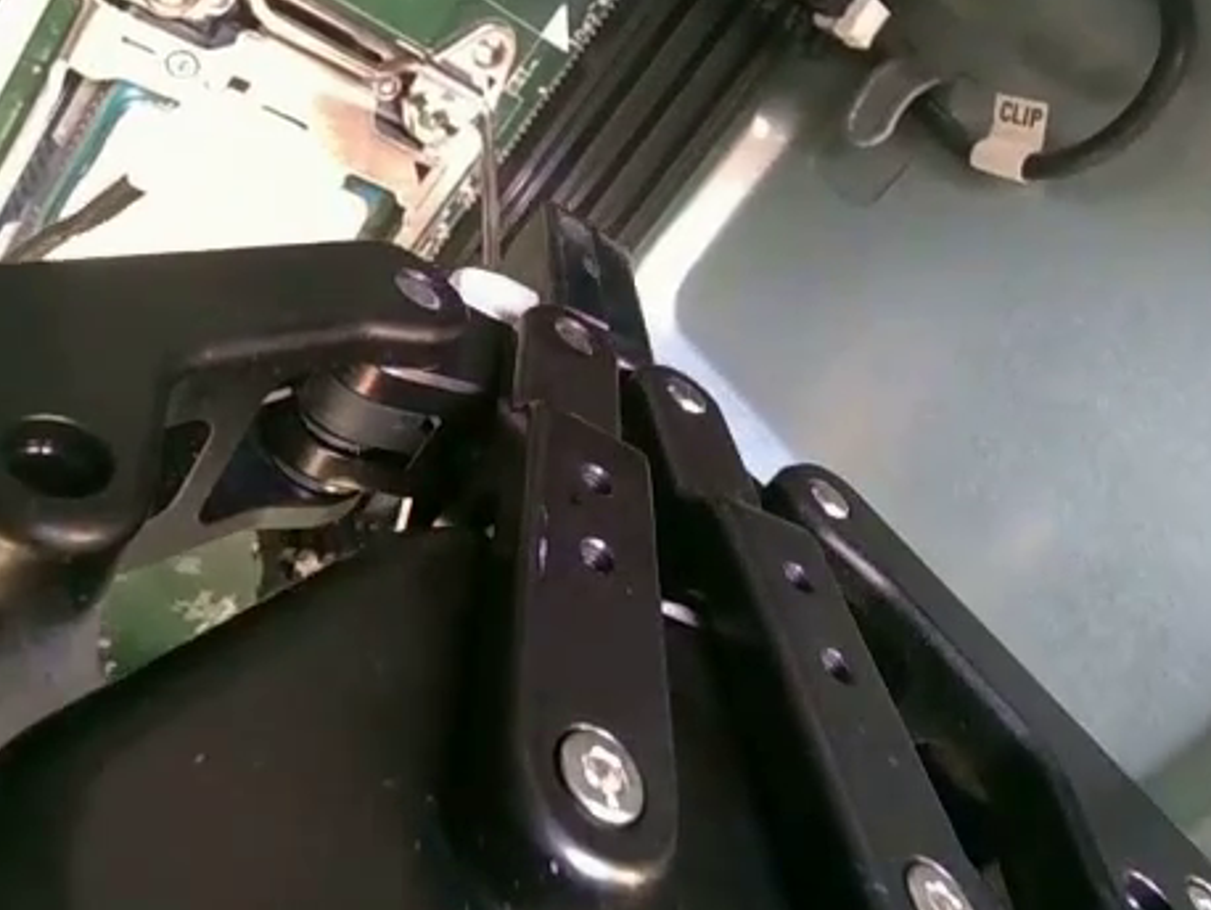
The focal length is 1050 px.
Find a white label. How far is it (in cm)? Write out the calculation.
Location: (1014, 141)
Opposite edges: (995, 176), (1028, 102)
Span in the image = √((1028 − 995)² + (176 − 102)²) = 81 px
Actual span ≈ 1.3 cm
Depth = focal length × actual span ÷ span in the image = 1050 × 1.3 ÷ 81 = 16.9 cm
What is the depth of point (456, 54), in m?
0.16
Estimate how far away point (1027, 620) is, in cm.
15.7
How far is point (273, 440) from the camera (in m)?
0.10
